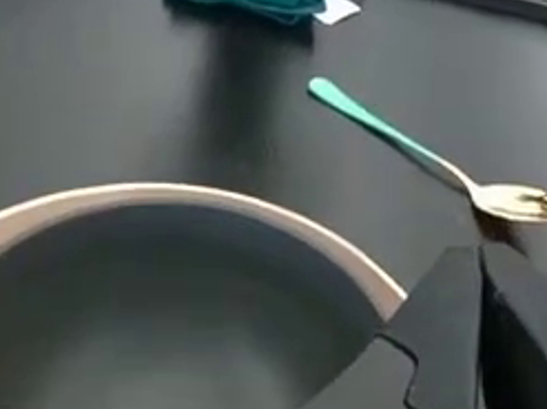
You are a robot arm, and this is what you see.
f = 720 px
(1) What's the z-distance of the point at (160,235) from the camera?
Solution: about 285 millimeters
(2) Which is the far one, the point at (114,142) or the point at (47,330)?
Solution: the point at (114,142)
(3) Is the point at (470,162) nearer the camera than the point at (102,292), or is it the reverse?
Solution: the point at (102,292)
